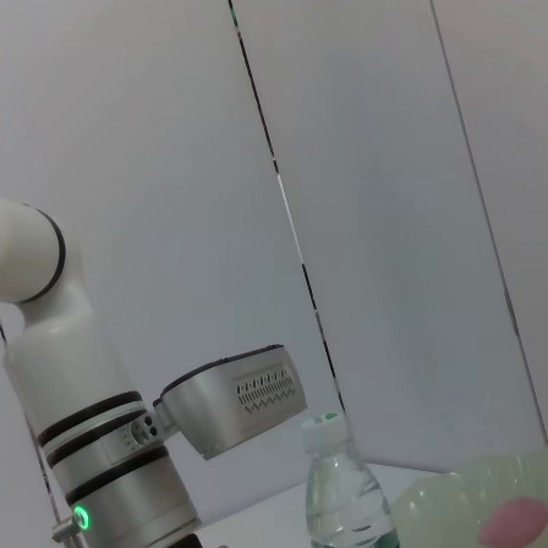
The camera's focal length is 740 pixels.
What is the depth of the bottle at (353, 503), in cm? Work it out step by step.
Physical size ≈ 5.4 cm
Edges: (307, 516), (383, 496)
Size in pixels = √((383 - 307)² + (516 - 496)²) = 79 px
Distance = focal length · physical size / size in pixels = 740 · 5.4 / 79 = 50.6 cm
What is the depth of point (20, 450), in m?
0.90
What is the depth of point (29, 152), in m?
0.92
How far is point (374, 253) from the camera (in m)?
0.93
